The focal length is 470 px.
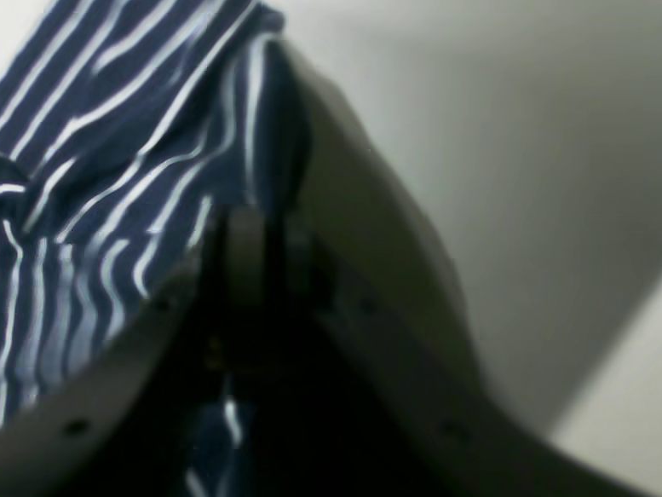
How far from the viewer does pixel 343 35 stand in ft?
0.653

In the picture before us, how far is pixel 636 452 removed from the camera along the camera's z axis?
14.3cm

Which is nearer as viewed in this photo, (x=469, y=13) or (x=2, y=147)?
(x=469, y=13)

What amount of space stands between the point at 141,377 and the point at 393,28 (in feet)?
0.568

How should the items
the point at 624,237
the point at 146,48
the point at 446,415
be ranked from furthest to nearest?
the point at 146,48 → the point at 624,237 → the point at 446,415

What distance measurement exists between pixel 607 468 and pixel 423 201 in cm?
9.6

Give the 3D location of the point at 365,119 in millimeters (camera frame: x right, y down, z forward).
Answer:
(12, -50, 186)

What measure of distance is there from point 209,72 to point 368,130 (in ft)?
0.262

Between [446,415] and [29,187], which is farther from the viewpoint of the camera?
[29,187]

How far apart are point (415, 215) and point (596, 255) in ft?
0.180

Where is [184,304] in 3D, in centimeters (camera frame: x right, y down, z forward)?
(-2.7, 1.0, 8.2)

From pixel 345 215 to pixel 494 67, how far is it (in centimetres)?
7.5

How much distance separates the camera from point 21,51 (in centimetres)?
26.9

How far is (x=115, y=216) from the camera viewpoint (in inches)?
8.42

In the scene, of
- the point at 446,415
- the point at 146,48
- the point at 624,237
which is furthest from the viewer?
the point at 146,48

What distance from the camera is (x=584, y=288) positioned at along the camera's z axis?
155 millimetres

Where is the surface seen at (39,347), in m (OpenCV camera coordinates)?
(-0.149, 0.051, 0.219)

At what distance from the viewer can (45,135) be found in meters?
0.239

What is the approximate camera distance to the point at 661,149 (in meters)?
0.156

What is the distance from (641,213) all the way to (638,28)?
0.196 feet

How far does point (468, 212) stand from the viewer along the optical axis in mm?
170

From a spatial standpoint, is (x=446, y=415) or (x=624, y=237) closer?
(x=446, y=415)

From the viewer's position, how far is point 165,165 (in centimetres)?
20.5
